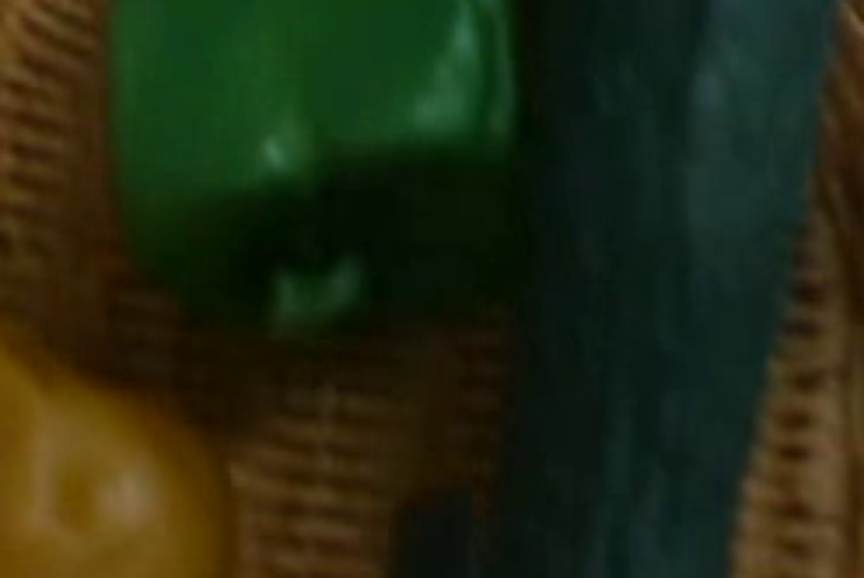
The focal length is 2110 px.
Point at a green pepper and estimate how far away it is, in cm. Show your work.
Pixel: (320, 36)
Endpoints: (110, 41), (519, 29)
Apparent size = sqrt((519 - 110)^2 + (41 - 29)^2) = 409 px
True size ≈ 5.9 cm
Distance from the camera = focal length * true size / apparent size = 2110 * 5.9 / 409 = 30.4 cm
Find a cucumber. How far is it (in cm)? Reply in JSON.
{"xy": [711, 36], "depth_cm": 26.0}
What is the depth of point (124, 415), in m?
0.29
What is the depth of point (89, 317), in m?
0.35
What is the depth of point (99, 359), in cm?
34.6
